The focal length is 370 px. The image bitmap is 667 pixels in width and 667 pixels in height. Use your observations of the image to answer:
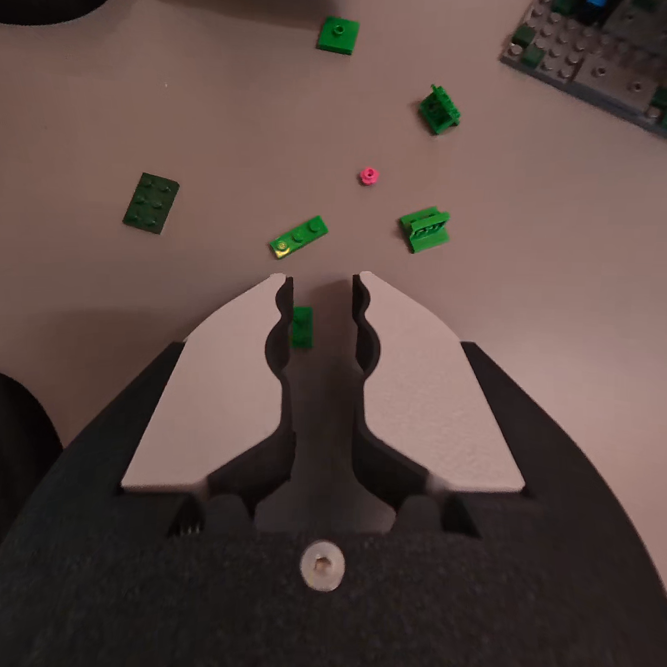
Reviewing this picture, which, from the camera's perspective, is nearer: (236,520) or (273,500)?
(236,520)

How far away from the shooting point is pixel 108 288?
15.3 cm

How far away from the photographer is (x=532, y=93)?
0.164 m

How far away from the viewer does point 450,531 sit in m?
0.069

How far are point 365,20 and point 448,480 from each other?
0.662 ft

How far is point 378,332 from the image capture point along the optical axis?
0.098 meters

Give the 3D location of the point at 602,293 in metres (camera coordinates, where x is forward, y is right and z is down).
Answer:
(0.155, 0.109, -0.017)

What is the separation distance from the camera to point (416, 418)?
0.077 m

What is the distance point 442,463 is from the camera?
0.069 metres

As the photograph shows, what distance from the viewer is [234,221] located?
0.514 ft

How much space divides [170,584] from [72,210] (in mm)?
166

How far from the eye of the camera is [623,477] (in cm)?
14.8

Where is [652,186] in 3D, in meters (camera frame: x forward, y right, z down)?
(0.160, 0.136, -0.064)

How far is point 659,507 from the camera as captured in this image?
147 millimetres

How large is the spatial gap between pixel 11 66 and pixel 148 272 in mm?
126

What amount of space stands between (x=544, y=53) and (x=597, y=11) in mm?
29

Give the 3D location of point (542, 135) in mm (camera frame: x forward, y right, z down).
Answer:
(162, 92, -88)

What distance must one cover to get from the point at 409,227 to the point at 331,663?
137mm

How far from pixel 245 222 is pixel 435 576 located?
14.2cm
